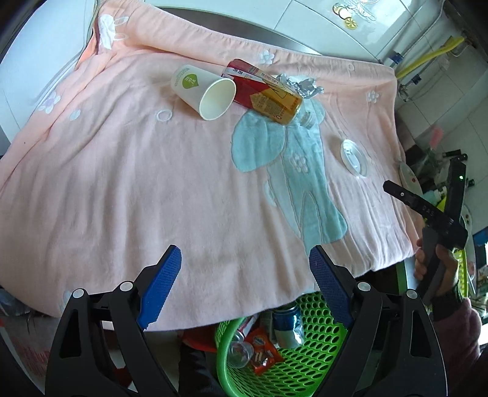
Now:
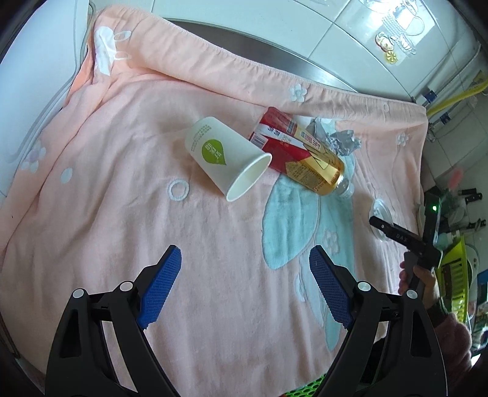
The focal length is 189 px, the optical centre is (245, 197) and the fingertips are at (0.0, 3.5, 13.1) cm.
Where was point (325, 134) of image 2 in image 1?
[287, 80]
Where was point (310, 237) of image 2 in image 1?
[277, 154]
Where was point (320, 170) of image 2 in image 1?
[279, 98]
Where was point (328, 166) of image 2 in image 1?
[286, 96]
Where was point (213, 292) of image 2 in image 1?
[186, 182]
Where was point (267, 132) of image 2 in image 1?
[233, 72]
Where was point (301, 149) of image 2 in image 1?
[260, 83]
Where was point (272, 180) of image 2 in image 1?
[241, 111]
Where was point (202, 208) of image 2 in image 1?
[182, 125]
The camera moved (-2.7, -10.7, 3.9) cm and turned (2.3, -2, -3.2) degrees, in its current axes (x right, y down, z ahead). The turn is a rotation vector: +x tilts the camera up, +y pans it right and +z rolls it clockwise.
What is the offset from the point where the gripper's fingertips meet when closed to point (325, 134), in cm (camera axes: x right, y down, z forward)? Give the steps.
Same point in image 1: (287, 80)
Lens distortion: too large to triangulate
Depth by eye ≈ 27.4 cm
Right of the camera ≈ 12.9 cm
Down from the camera ≈ -10.2 cm
Offset = (right, down, depth) - fingertips = (12.9, -10.2, 27.4) - (0.0, 3.5, 13.1) = (12.9, -13.7, 14.3) cm
Between the fingers? no
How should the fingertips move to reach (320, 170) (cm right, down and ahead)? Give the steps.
Same point in image 1: (279, 98)
Lens distortion: too large to triangulate
Depth by eye ≈ 23.3 cm
Right of the camera ≈ 9.9 cm
Down from the camera ≈ -3.5 cm
Offset = (right, down, depth) - fingertips = (9.9, -3.5, 23.3) - (0.0, 3.5, 13.1) = (9.9, -7.0, 10.2) cm
Between the fingers? no
